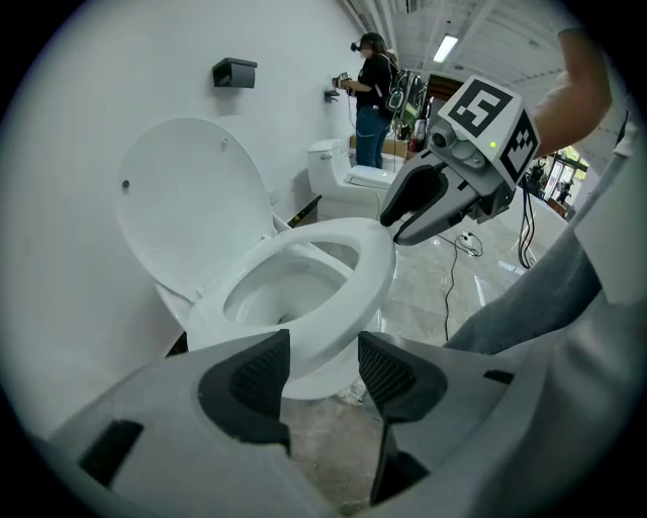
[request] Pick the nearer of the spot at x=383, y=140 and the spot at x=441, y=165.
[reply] the spot at x=441, y=165
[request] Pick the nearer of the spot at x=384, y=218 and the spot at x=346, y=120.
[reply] the spot at x=384, y=218
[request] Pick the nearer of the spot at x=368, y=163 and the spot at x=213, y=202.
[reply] the spot at x=213, y=202
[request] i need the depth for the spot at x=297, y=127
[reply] 35.7 inches.
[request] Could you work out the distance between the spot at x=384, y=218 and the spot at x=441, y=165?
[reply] Just about 3.8 inches.
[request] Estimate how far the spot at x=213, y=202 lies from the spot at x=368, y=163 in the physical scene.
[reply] I get 55.3 inches.
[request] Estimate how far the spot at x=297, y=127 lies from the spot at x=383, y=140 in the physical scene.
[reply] About 36.7 inches, straight-line.
